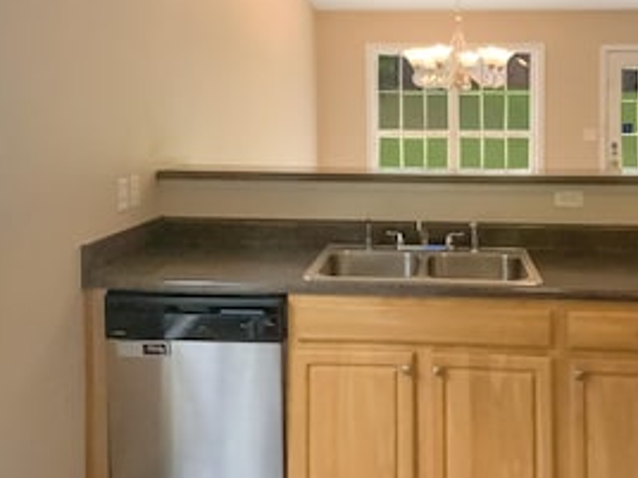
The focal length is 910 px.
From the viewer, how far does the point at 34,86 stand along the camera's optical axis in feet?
8.69

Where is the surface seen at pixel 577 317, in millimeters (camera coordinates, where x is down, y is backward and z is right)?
(246, -2756, 808)

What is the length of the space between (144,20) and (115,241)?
900 mm

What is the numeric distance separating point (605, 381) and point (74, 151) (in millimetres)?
1821

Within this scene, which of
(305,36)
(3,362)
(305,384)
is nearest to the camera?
(3,362)

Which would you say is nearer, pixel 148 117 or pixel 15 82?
pixel 15 82

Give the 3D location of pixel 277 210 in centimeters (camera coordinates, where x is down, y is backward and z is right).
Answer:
(-11, -368, -16)

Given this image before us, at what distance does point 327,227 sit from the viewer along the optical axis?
142 inches

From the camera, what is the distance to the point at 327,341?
9.65ft

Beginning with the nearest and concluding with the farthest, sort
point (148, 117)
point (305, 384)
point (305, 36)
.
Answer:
1. point (305, 384)
2. point (148, 117)
3. point (305, 36)

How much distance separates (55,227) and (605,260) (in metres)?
1.92

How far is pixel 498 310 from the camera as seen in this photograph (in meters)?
2.81

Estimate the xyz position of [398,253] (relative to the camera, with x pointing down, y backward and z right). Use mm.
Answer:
(55, -3441, 309)

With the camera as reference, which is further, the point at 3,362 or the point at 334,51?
the point at 334,51

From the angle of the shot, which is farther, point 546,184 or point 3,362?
point 546,184

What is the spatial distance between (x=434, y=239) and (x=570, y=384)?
3.02 ft

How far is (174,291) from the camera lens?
2.99 meters

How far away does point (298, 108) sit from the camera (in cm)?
763

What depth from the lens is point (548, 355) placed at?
2785 mm

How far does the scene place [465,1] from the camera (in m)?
8.03

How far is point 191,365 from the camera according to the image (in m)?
3.02

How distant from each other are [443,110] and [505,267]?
5.35 m

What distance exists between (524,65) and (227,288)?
19.7ft
